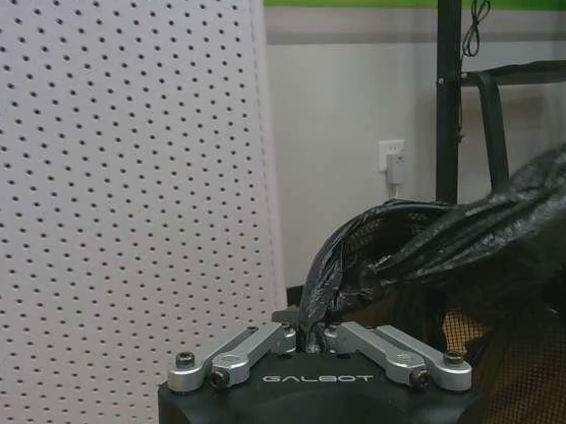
please estimate depth for pixel column 216, row 324
In cm, please.
Answer: The camera is 48.0cm from pixel column 216, row 324.
please estimate depth for pixel column 107, row 403
In cm, please.
Answer: The camera is 45.2cm from pixel column 107, row 403.
please estimate depth for pixel column 168, row 322
In cm, please.
Answer: The camera is 46.0cm from pixel column 168, row 322.
please estimate depth for pixel column 200, row 61
In cm, please.
Answer: The camera is 42.7cm from pixel column 200, row 61.
please estimate depth for pixel column 57, row 96
In cm, please.
Answer: The camera is 38.8cm from pixel column 57, row 96.
please estimate depth for pixel column 96, row 6
In cm, please.
Answer: The camera is 39.1cm from pixel column 96, row 6.
